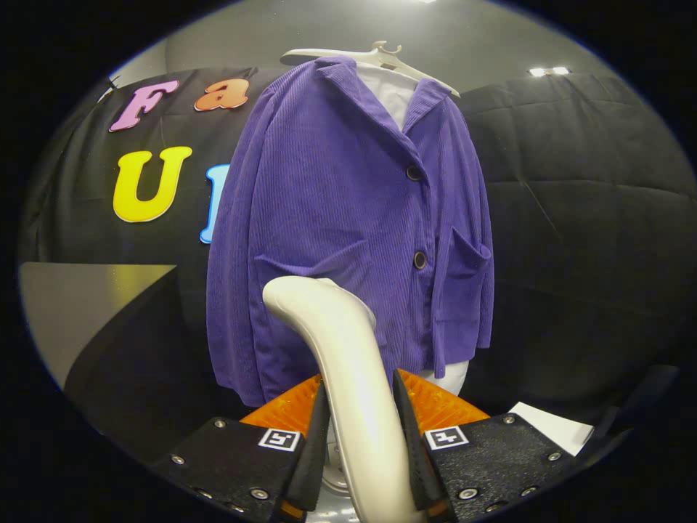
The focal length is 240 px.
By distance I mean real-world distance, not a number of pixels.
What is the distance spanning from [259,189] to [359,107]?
0.530 feet

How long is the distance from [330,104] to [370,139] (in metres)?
0.075

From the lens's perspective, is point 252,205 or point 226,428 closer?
point 226,428

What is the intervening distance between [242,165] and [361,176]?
136mm

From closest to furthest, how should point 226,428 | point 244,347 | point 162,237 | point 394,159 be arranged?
point 226,428
point 244,347
point 394,159
point 162,237

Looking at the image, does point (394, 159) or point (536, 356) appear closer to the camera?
point (394, 159)

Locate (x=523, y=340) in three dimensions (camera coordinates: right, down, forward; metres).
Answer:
(0.542, 0.276, 0.552)

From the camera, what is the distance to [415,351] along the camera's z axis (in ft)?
0.842

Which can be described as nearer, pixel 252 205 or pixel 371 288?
pixel 252 205

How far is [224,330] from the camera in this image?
0.752 feet

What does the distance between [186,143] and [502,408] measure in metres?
1.546

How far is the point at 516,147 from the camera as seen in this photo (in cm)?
56.5

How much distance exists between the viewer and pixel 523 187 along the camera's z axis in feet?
1.851

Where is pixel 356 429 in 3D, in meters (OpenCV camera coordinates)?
(0.002, 0.088, 0.083)

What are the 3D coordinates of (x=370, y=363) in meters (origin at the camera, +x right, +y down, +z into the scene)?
(0.011, 0.062, 0.116)

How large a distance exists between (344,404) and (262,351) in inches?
5.64

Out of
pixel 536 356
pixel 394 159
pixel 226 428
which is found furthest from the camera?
pixel 536 356

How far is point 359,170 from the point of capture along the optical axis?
249 millimetres

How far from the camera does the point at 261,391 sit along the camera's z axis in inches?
8.61

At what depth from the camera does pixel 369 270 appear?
248 mm

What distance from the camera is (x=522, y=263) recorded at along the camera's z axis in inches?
22.99

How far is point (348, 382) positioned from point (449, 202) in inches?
10.71

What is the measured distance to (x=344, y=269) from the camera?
0.782 ft
